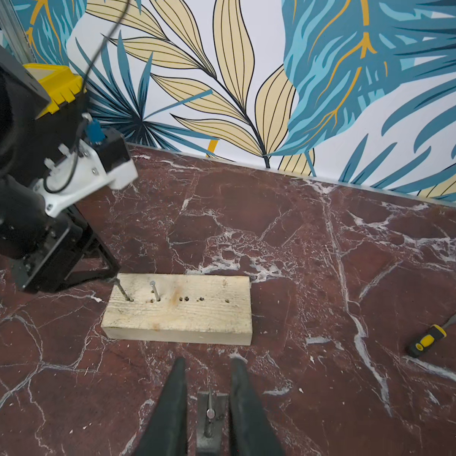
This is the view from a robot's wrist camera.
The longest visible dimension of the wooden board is 0.20 metres.
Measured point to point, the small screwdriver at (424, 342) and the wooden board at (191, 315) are 0.31 metres apart.
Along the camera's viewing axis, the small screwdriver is 0.33 metres out.
